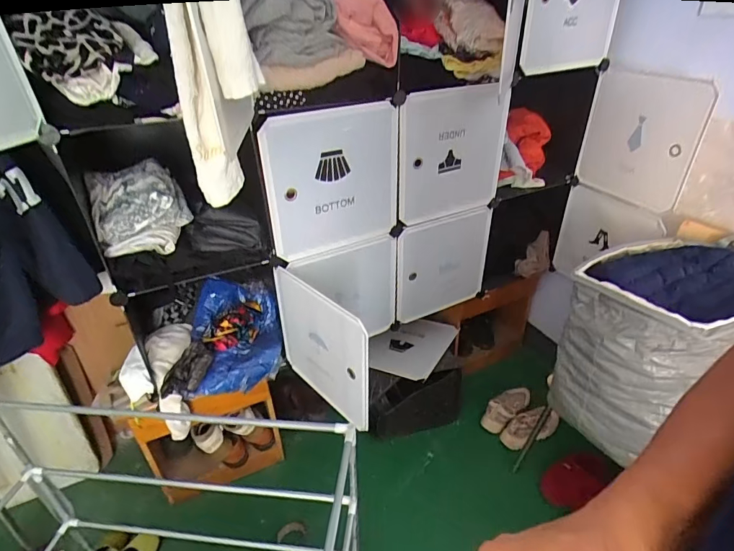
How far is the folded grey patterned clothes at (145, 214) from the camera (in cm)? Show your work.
Edge pixels: (90, 214), (193, 215)
Actual size parallel to the image plane ≈ 24.3 cm
Apparent size = √((193 − 90)² + (215 − 214)²) = 103 px
Focal length ≈ 420 px
Distance = focal length × actual size / apparent size = 420 × 24.3 / 103 = 99.1 cm
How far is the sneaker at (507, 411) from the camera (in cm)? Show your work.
Edge pixels: (483, 428), (526, 387)
Actual size parallel to the image plane ≈ 23.5 cm
Apparent size = √((526 − 483)² + (428 − 387)²) = 59 px
Distance = focal length × actual size / apparent size = 420 × 23.5 / 59 = 167.3 cm
